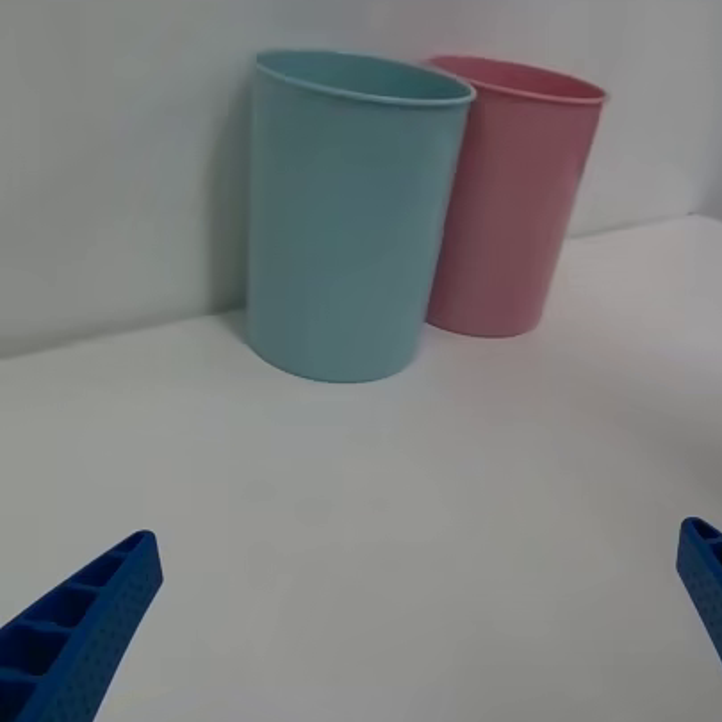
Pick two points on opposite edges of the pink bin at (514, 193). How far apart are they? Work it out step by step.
Actual span ≈ 26.6 cm
Opposite edges: (516, 63), (516, 336)
Apparent span = 336 − 63 = 273 px
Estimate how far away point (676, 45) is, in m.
0.869
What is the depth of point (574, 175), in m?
0.610
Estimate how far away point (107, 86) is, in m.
0.480
